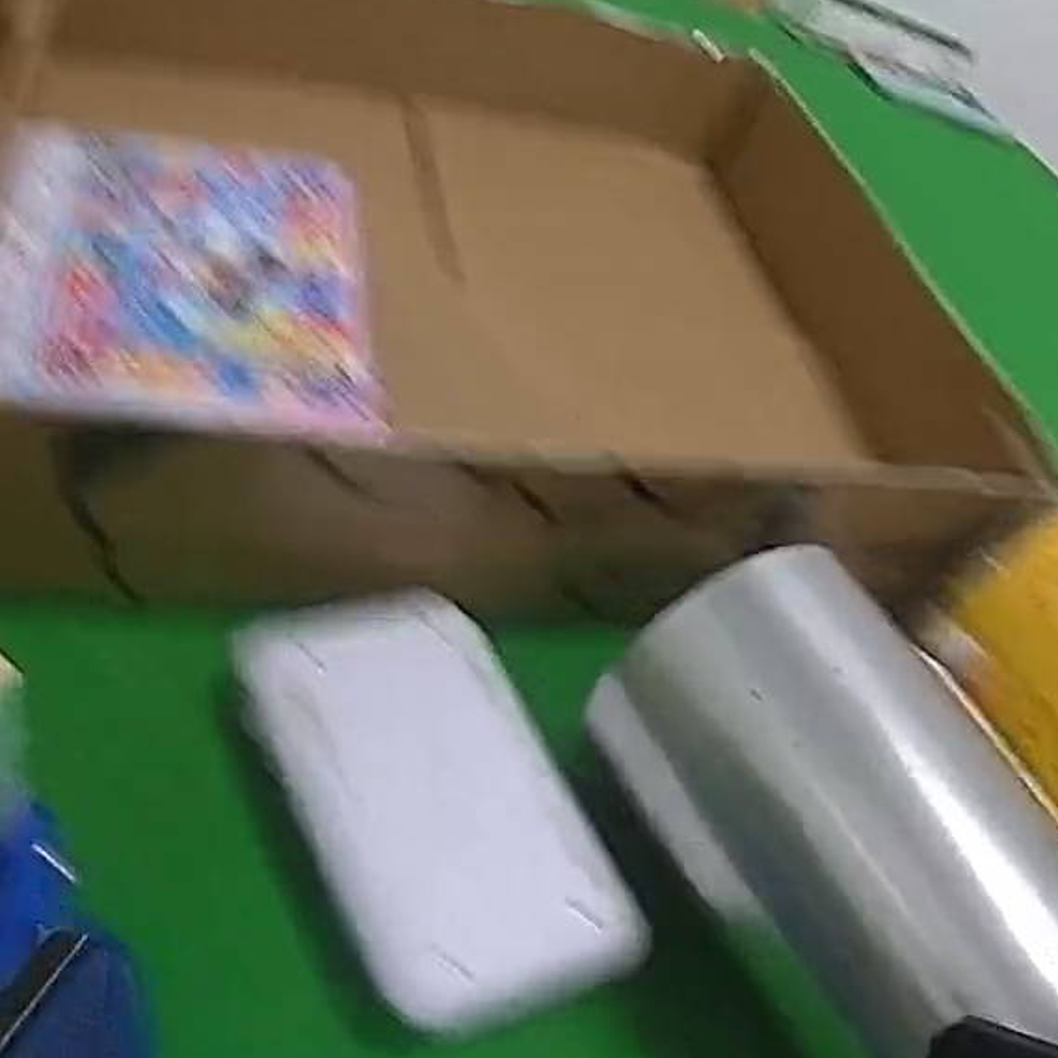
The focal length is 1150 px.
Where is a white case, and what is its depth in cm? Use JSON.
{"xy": [465, 867], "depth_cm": 26.8}
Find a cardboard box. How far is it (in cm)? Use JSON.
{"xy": [651, 330], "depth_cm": 48.6}
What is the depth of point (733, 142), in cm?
59.3
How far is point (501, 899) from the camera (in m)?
0.266
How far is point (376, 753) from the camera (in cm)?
27.9
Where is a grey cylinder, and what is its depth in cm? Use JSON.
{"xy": [806, 767], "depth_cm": 26.5}
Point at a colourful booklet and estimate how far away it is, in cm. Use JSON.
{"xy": [134, 272], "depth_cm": 33.7}
